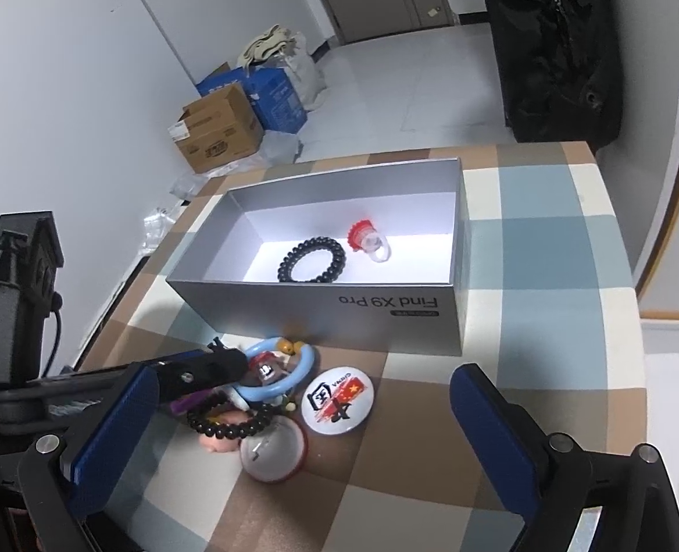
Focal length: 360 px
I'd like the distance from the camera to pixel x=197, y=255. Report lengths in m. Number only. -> 0.243
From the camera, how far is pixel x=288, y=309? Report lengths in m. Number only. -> 0.196
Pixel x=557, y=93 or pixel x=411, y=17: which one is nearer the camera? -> pixel x=557, y=93
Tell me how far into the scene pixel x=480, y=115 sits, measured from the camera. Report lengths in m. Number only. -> 1.087
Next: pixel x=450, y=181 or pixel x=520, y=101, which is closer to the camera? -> pixel x=450, y=181
